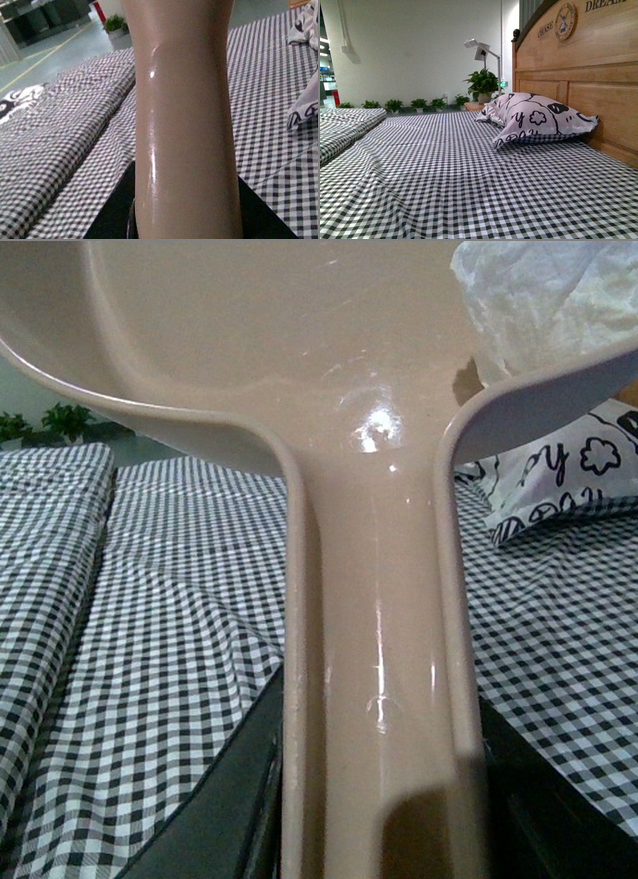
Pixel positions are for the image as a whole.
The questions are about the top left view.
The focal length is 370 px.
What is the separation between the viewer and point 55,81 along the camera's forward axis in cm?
171.0

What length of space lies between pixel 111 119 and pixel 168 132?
1.221 meters

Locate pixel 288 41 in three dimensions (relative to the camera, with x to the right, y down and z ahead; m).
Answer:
(0.422, -0.257, 1.204)

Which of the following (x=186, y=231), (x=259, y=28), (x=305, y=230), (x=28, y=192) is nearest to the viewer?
(x=186, y=231)

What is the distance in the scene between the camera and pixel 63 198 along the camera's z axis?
95.2 cm

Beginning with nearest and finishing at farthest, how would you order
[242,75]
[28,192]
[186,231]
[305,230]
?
[186,231] < [305,230] < [28,192] < [242,75]

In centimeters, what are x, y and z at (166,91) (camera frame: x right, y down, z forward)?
(0.2, -0.6, 8.3)

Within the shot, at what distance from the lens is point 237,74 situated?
1182 millimetres

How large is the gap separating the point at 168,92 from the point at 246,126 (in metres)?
0.856

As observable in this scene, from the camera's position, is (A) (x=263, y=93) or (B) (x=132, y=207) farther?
(A) (x=263, y=93)

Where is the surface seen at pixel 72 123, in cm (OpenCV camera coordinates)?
(-28.7, 1.3, 121.6)

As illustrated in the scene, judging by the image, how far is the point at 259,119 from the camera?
0.915 meters

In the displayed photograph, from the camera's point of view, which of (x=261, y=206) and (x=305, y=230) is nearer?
(x=261, y=206)

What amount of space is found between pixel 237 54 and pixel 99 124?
1.797 ft

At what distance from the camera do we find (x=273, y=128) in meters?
0.855

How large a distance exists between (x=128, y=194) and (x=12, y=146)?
121.3 centimetres

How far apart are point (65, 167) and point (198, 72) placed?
3.263ft

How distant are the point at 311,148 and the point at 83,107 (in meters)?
0.814

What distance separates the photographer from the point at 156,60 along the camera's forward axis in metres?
0.086

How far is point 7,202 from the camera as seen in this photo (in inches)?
35.62

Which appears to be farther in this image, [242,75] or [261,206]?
[242,75]

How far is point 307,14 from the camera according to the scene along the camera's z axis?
107.8 cm

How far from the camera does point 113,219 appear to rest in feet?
0.246
